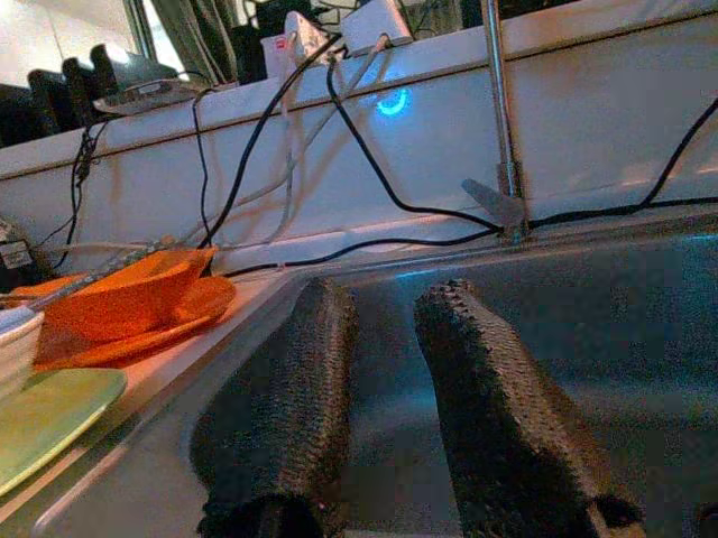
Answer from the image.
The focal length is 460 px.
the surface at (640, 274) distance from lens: 40.1 cm
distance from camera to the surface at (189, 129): 55.1 cm
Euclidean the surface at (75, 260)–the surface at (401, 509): 57.0 cm
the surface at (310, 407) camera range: 6.3 cm
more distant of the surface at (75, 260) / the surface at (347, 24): The surface at (75, 260)
